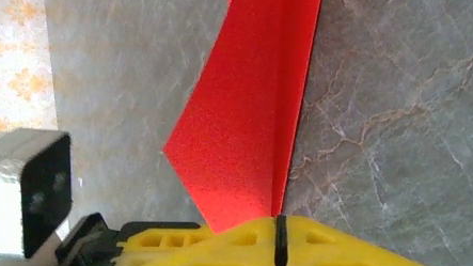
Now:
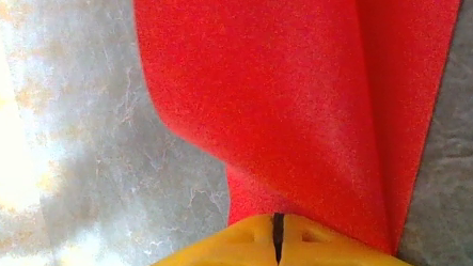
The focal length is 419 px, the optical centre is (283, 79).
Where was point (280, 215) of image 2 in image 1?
on the gripper
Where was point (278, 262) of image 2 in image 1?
on the gripper
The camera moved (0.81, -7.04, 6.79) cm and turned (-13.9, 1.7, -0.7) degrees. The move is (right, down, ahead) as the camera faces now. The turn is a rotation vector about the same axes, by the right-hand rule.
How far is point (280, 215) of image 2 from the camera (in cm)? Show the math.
In image 1: it moves with the camera, so can't triangulate
Depth by eye ≈ 9.0 cm
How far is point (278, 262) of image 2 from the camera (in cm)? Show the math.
In image 1: it moves with the camera, so can't triangulate
Depth by eye ≈ 7.1 cm
